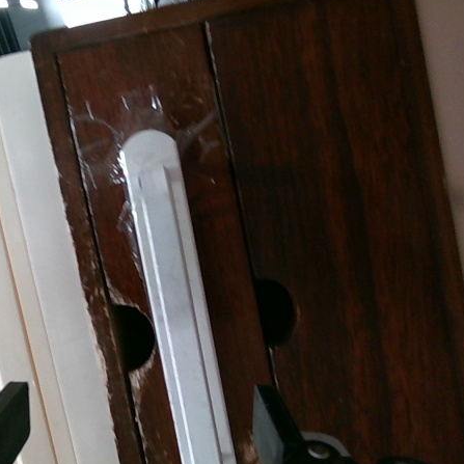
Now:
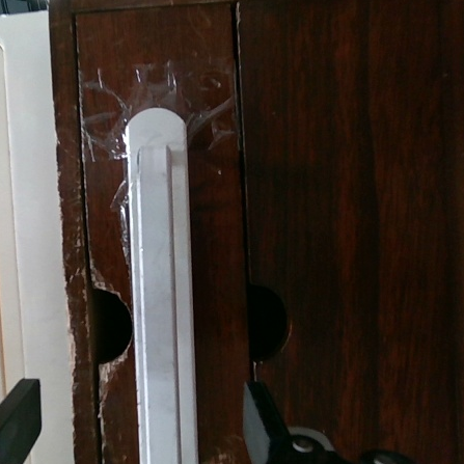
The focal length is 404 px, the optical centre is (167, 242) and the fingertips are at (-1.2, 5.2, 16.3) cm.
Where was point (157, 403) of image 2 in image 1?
[191, 400]
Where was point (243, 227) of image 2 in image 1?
[242, 228]
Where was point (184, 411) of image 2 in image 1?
[215, 403]
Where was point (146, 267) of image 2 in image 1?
[163, 280]
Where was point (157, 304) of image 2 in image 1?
[177, 312]
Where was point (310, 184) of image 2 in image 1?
[297, 180]
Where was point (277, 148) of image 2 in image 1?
[262, 152]
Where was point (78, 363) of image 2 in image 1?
[110, 375]
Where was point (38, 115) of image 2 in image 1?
[36, 152]
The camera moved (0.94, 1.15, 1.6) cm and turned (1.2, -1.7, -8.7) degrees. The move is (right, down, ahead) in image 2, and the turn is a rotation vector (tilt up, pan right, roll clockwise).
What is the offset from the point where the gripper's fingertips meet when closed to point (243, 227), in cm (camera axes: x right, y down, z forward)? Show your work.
Same point in image 1: (242, 228)
Lens distortion: small
Without the rotation = (242, 228) rotated by (-1.2, 1.7, 8.7) degrees = (255, 249)
Shift in y = 249 - 227 = 22 px
Pixels from centre = 249 - 242 = 7 px
Depth = (focal length * move down - pixels from centre * move ahead) / shift = (404 * 1.15 - 7 * 1.6) / 22 = (464.6 - 11.2) / 22 = 453.4 / 22 = 20.6 cm
Right of the camera = (x - centre x) * depth / focal length = (243 - 167) * 20.6 / 404 = 3.9 cm
Down from the camera = (y - centre y) * depth / focal length = (227 - 242) * 20.6 / 404 = -0.8 cm
From the fingertips = (right, down, depth) - fingertips = (3.9, -0.8, 20.6) - (-1.2, 5.2, 16.3) = (5.1, -6.0, 4.3) cm
Between the fingers? no
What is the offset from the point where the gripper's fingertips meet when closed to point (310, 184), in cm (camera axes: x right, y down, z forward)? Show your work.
Same point in image 1: (297, 180)
Lens distortion: small
Without the rotation = (297, 180) rotated by (-1.2, 1.7, 8.7) degrees = (317, 209)
Shift in y = 209 - 184 = 25 px
Pixels from centre = 209 - 242 = -33 px
Depth = (focal length * move down - pixels from centre * move ahead) / shift = (404 * 1.15 - (-33) * 1.6) / 25 = (464.6 - (-52.8)) / 25 = 517.4 / 25 = 20.7 cm
Right of the camera = (x - centre x) * depth / focal length = (310 - 167) * 20.7 / 404 = 7.3 cm
Down from the camera = (y - centre y) * depth / focal length = (184 - 242) * 20.7 / 404 = -3.0 cm
From the fingertips = (right, down, depth) - fingertips = (7.3, -3.0, 20.7) - (-1.2, 5.2, 16.3) = (8.5, -8.2, 4.4) cm
Between the fingers? no
